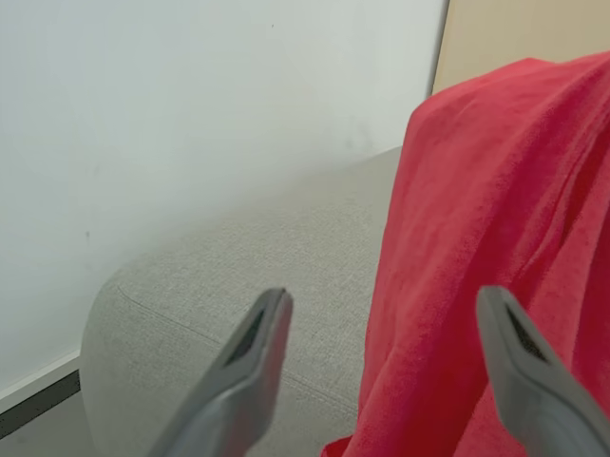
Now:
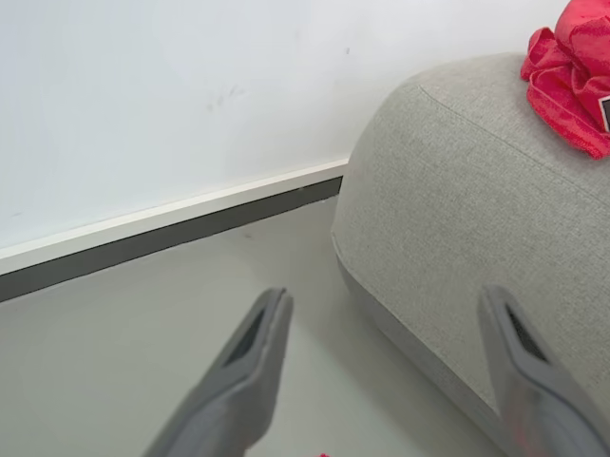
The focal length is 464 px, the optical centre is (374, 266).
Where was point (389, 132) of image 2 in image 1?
[96, 333]
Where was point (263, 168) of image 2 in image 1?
[24, 366]
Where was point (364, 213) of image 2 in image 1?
[99, 410]
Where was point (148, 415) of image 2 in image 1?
out of view
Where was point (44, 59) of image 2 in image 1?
out of view
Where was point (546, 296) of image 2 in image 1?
out of view
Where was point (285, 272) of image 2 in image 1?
out of view
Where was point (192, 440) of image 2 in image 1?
on the gripper
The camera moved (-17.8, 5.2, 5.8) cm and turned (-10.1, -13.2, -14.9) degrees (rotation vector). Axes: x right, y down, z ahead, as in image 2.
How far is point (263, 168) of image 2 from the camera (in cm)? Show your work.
In image 1: (24, 366)
Lens distortion: too large to triangulate
Depth ~ 68.4 cm
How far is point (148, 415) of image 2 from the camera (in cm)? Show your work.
In image 1: out of view, so can't triangulate
Depth ~ 47.0 cm
